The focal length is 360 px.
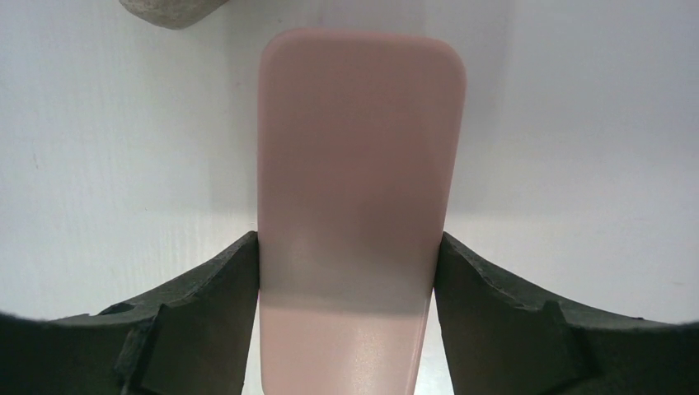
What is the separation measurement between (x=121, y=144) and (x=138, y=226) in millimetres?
41

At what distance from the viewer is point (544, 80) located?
0.157 meters

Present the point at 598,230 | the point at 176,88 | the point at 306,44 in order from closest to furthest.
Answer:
the point at 306,44
the point at 176,88
the point at 598,230

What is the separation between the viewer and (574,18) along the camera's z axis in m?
0.150

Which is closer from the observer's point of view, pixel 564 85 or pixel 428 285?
pixel 428 285

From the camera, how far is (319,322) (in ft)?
0.453

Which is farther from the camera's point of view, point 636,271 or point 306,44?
point 636,271

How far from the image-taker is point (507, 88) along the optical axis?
6.23 inches

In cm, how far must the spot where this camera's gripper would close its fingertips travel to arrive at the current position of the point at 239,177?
6.2

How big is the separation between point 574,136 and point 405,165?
9.9 centimetres

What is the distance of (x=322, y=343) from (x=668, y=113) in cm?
18.6

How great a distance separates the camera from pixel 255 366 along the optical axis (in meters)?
0.198

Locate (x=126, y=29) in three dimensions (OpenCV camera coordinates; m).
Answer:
(-0.097, -0.072, 0.150)

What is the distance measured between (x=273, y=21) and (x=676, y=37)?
0.174m

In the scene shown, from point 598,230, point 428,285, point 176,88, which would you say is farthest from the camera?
point 598,230

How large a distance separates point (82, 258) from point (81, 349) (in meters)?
0.168

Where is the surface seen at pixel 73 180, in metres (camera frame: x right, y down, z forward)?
(-0.134, -0.008, 0.168)

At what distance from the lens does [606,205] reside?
174 mm

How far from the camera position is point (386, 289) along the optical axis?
0.133 m

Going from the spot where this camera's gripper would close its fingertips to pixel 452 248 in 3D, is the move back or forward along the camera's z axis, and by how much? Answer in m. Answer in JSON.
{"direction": "back", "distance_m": 0.028}

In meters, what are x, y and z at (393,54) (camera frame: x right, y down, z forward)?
(0.013, -0.044, 0.109)

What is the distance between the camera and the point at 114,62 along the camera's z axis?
154 mm

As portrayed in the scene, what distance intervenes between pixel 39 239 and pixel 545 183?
0.253 m

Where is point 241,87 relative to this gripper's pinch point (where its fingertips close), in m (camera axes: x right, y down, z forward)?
(-0.048, -0.066, 0.008)

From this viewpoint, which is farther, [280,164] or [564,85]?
[564,85]

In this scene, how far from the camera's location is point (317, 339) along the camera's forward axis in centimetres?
14.1

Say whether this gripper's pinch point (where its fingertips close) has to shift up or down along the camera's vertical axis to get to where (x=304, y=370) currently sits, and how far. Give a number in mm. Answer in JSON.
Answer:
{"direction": "down", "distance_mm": 54}
